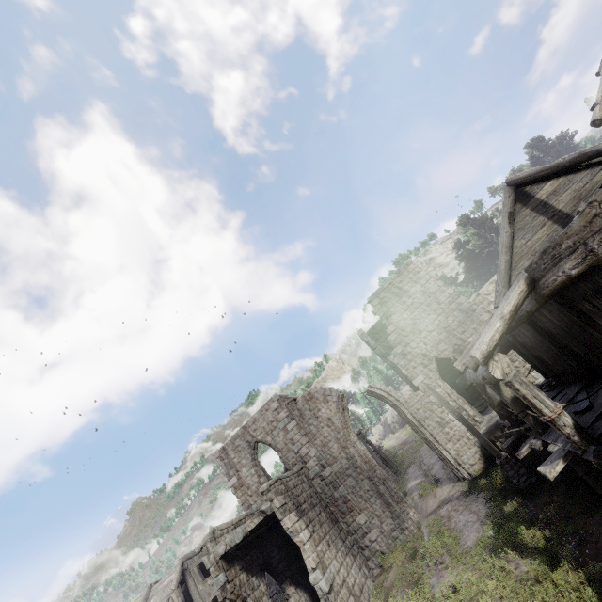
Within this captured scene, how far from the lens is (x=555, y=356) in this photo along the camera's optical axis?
9.52 meters

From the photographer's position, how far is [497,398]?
1060 cm

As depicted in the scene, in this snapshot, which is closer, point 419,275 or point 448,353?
point 448,353

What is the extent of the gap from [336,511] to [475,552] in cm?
836

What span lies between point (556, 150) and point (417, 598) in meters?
70.0

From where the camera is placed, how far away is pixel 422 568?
12234mm

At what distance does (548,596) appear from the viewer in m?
7.11

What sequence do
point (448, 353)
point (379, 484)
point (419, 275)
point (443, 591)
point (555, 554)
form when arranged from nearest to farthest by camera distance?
1. point (555, 554)
2. point (443, 591)
3. point (379, 484)
4. point (448, 353)
5. point (419, 275)

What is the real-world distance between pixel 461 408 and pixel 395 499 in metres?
6.11

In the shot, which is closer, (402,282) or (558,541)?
(558,541)

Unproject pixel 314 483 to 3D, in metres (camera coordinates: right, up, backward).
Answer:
(0.80, -10.73, -17.75)

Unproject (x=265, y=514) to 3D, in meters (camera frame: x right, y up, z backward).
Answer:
(-1.60, -9.67, -13.66)

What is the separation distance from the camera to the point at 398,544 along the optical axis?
51.3 feet

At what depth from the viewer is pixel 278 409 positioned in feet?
65.7

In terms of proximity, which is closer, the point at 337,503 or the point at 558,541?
the point at 558,541

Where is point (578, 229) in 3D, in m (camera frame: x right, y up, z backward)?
(4.78, 1.22, -5.19)

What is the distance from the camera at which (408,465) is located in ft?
87.1

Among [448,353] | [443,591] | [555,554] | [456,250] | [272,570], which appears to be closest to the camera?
[555,554]

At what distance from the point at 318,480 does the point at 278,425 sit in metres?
3.93

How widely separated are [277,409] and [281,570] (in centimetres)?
803

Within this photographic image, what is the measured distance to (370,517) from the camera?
1641 cm

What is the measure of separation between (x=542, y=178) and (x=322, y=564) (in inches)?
722

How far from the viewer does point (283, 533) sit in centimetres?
1745
